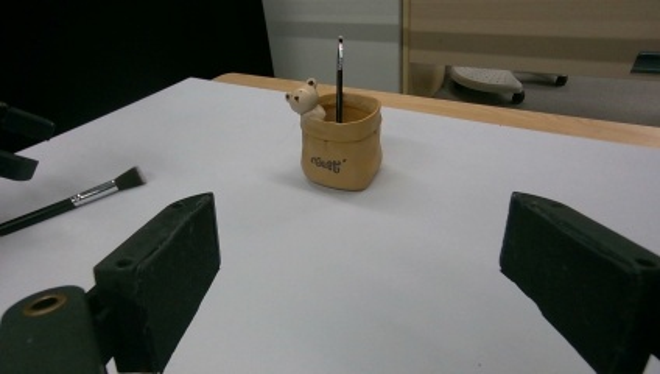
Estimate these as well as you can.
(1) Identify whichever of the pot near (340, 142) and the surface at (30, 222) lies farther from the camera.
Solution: the surface at (30, 222)
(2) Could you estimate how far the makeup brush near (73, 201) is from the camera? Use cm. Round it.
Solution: 37 cm
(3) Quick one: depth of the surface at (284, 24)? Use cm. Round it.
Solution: 171 cm
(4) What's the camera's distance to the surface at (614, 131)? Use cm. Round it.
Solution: 40 cm
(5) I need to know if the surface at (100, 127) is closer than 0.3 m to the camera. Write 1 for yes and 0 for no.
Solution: 0
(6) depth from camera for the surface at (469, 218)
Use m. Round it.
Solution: 0.29 m
